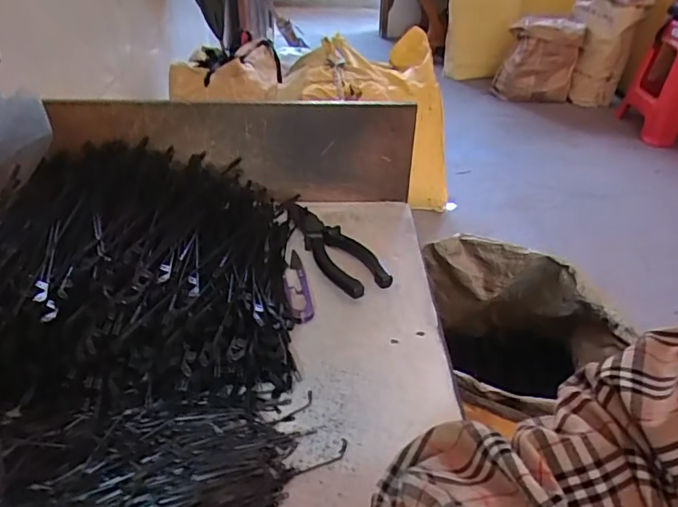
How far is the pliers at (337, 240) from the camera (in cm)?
52.2
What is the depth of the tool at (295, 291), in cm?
48.2
